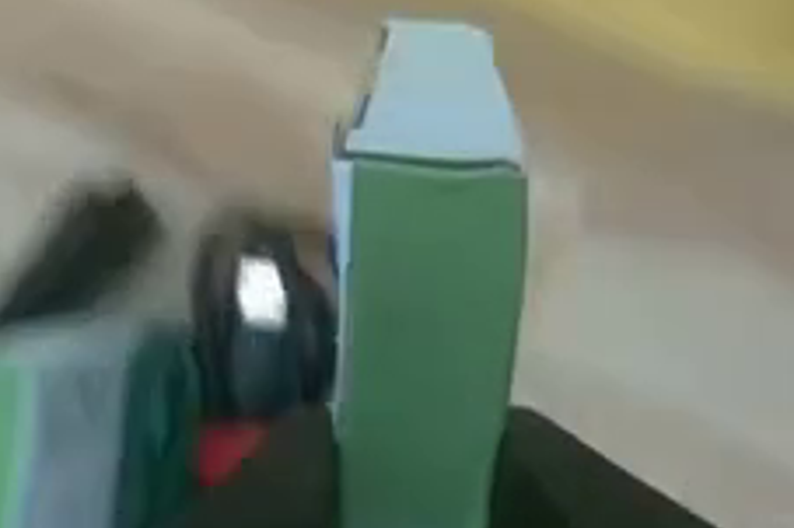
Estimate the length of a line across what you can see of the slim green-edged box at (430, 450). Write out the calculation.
True size ≈ 1.3 cm
Edge pixels: (342, 448), (496, 452)
Size in pixels = sqrt((496 - 342)^2 + (452 - 448)^2) = 154 px
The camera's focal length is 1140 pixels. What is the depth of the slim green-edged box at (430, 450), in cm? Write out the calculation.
Depth = focal length * true size / size in pixels = 1140 * 1.3 / 154 = 9.6 cm
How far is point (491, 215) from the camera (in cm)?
9.0
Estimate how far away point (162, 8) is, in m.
0.316
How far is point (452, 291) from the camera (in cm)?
9.2
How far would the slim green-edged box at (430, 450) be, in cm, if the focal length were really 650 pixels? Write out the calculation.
Depth = focal length * true size / size in pixels = 650 * 1.3 / 154 = 5.5 cm
